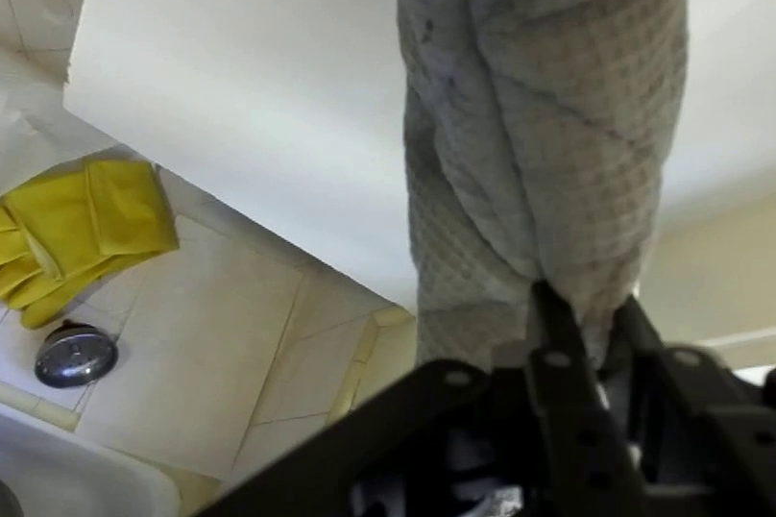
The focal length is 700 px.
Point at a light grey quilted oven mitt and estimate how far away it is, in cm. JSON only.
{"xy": [542, 4], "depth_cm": 12.3}
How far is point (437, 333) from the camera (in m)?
0.173
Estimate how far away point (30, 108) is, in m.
0.758
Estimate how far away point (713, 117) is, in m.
0.325
